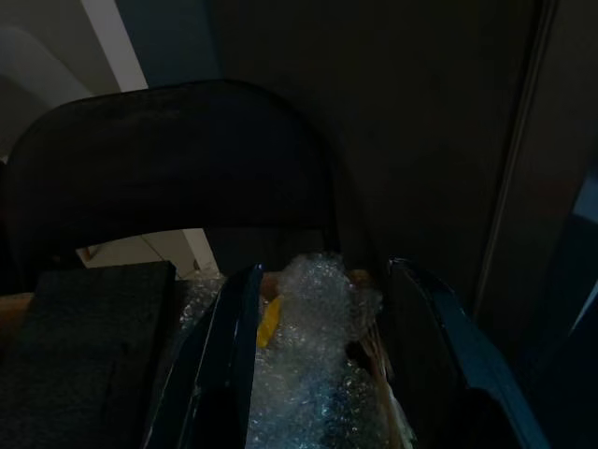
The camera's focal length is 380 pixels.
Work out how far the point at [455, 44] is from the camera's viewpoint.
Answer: 32.7 centimeters
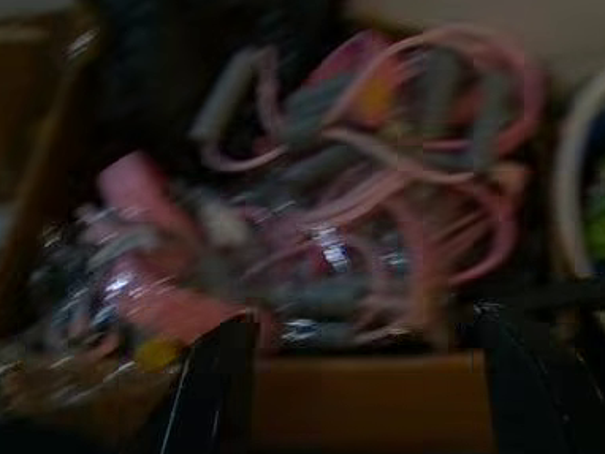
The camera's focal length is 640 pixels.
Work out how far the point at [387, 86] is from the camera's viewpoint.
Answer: 59.2 centimeters
